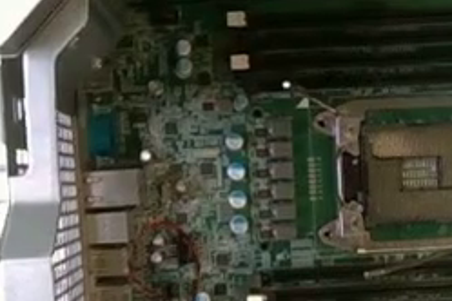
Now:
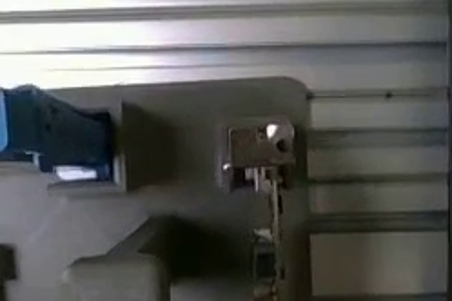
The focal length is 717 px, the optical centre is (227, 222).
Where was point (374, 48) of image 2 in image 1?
hidden
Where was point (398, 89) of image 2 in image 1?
hidden
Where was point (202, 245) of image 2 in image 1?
out of view
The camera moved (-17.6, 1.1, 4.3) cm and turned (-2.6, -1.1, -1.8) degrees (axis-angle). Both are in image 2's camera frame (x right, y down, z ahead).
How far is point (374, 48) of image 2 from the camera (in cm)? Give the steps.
Match in image 1: hidden, so can't triangulate
Estimated depth ≈ 33.2 cm
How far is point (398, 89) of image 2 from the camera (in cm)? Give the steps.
Match in image 1: hidden, so can't triangulate
Estimated depth ≈ 33.4 cm
